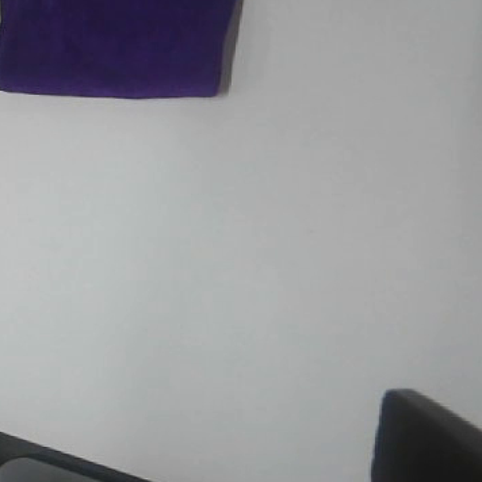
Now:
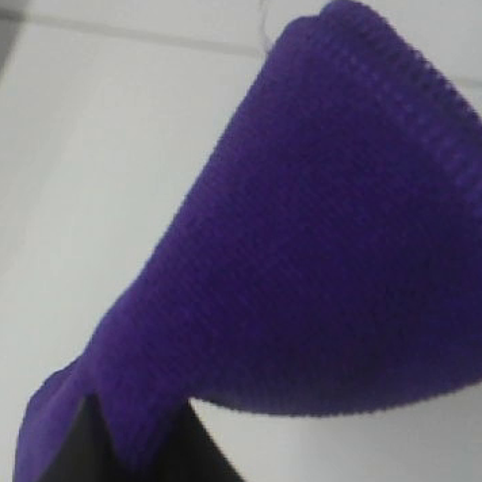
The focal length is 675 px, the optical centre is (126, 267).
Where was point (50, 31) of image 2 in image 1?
out of view
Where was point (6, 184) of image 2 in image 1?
out of view
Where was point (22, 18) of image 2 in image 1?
out of view
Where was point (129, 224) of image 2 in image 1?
out of view
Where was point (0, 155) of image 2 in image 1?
out of view
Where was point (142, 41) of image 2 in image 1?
out of view
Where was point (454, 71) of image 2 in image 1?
out of view
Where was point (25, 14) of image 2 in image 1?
out of view
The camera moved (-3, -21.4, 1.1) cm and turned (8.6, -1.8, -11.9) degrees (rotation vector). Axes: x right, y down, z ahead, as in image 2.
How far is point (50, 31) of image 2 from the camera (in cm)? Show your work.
Match in image 1: out of view, so can't triangulate
Depth ≈ 60.8 cm
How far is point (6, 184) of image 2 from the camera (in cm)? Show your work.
Match in image 1: out of view, so can't triangulate
Depth ≈ 58.9 cm
